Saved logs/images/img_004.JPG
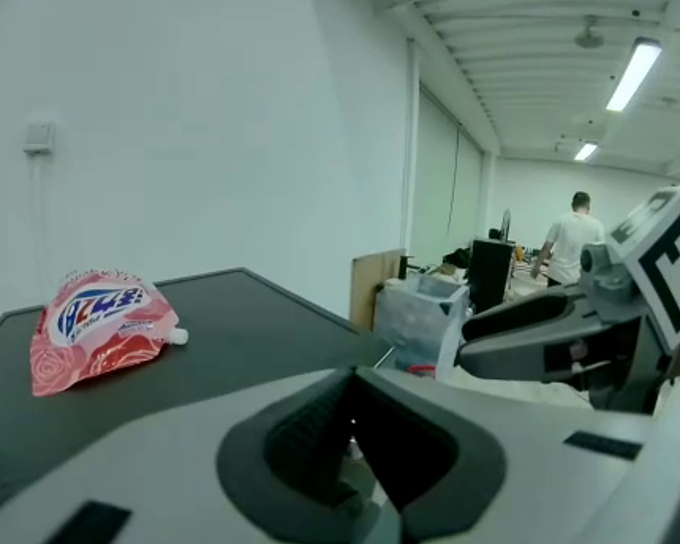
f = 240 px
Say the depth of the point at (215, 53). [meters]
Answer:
0.58 m.
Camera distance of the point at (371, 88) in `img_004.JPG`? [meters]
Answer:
1.17 m.
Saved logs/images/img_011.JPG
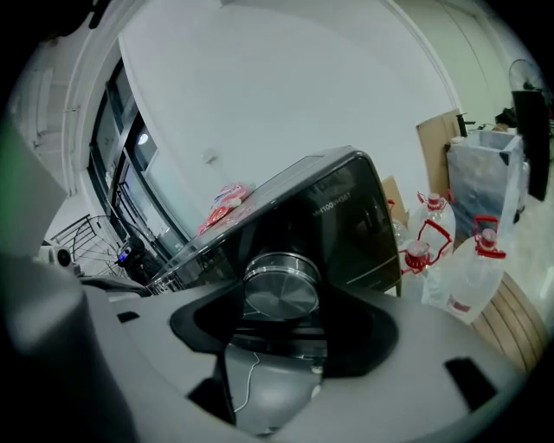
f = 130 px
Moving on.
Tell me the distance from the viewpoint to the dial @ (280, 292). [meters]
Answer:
0.09 m.
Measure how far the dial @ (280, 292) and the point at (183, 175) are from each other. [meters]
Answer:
1.20 m.
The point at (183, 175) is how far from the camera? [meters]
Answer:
0.89 m.
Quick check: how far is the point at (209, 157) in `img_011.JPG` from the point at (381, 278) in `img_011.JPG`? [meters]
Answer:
1.04 m.
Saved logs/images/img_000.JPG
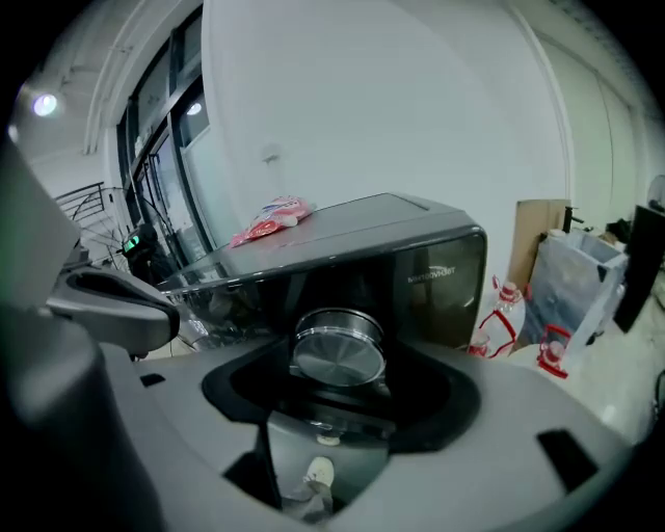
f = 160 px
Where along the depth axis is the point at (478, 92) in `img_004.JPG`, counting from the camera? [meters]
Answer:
2.25 m.
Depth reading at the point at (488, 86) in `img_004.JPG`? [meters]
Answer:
2.05 m.
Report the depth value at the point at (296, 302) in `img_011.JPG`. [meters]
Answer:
0.09 m.
